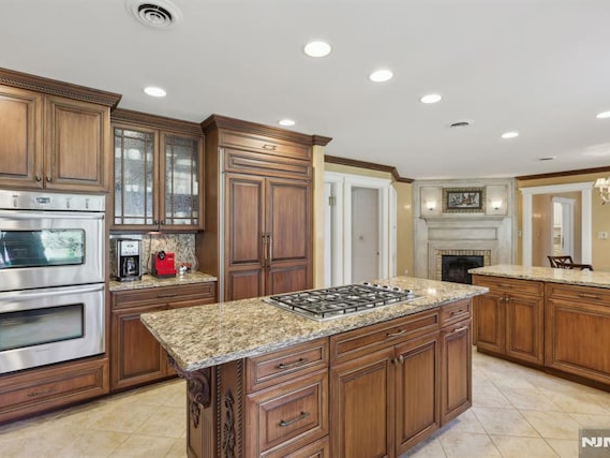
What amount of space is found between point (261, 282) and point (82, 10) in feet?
8.23

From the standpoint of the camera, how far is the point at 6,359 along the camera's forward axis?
7.23 ft

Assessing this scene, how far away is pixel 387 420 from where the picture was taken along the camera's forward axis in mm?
1764

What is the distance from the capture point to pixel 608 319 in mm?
2704

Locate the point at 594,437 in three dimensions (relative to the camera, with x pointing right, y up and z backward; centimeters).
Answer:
(196, -141, -221)

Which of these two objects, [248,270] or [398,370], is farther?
[248,270]

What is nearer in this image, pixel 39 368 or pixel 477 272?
pixel 39 368

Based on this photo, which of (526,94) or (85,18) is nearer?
(85,18)

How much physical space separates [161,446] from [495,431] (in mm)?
2260

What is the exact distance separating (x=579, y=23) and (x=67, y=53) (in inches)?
114

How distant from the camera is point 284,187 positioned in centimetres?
354

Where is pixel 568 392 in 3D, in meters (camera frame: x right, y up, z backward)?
(2.26, -1.40, -2.79)

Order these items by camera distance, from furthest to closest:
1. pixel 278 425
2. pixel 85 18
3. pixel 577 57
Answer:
pixel 577 57, pixel 85 18, pixel 278 425

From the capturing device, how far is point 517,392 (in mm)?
2786

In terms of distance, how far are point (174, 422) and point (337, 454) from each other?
4.71ft

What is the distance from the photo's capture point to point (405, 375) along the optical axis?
1866 mm

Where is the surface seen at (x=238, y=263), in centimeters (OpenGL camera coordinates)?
(-66, -34, -323)

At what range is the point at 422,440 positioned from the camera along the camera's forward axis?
1.97 metres

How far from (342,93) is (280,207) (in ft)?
4.51

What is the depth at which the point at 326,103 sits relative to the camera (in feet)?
9.12

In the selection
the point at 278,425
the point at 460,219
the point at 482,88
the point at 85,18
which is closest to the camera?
the point at 278,425

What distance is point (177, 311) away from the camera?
5.96 feet

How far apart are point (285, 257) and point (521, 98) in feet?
8.46
